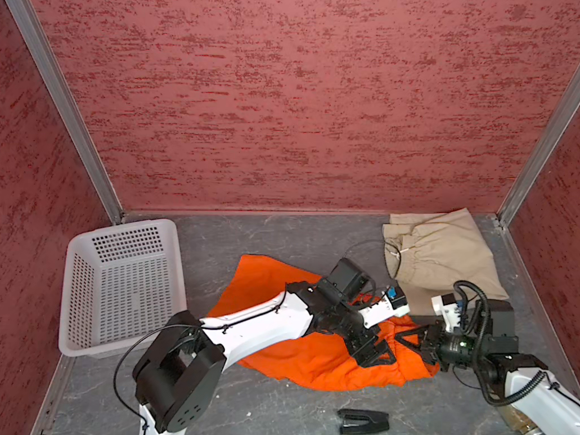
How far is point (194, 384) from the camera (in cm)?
47.9
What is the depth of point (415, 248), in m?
1.096
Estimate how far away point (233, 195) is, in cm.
122.6
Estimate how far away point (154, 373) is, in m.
0.512
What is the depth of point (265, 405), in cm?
87.3
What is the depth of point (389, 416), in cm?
85.4
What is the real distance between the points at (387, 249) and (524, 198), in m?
0.444
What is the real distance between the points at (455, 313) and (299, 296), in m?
0.361
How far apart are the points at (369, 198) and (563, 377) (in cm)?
66.8
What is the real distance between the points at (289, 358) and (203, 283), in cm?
31.7
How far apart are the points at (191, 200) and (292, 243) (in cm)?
34.4
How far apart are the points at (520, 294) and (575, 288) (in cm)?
12.5
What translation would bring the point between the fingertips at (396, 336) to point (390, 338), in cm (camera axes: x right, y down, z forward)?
-1.4, 0.3, -0.3
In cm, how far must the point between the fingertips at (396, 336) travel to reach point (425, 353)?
9.1
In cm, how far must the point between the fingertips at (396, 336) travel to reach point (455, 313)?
12.8
